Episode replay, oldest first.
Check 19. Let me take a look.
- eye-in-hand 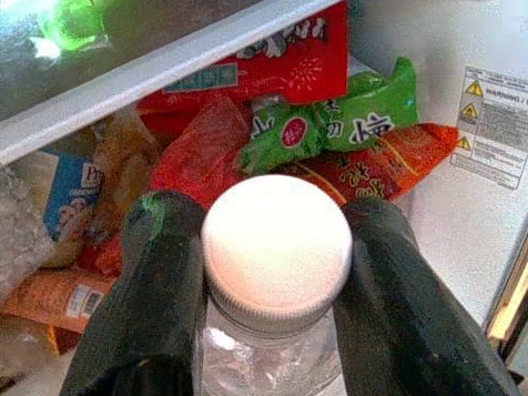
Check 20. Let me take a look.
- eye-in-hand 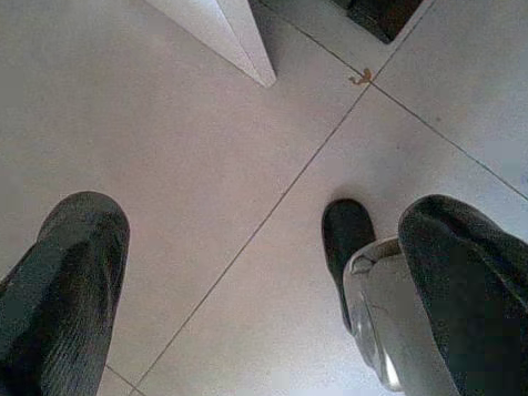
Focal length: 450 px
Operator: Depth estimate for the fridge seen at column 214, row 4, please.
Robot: 30.0 centimetres.
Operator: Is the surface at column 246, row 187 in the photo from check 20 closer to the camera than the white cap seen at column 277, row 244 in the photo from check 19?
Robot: No.
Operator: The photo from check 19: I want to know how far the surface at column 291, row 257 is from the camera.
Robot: 8.1 centimetres.
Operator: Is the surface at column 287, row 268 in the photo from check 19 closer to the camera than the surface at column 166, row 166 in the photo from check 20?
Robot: Yes.
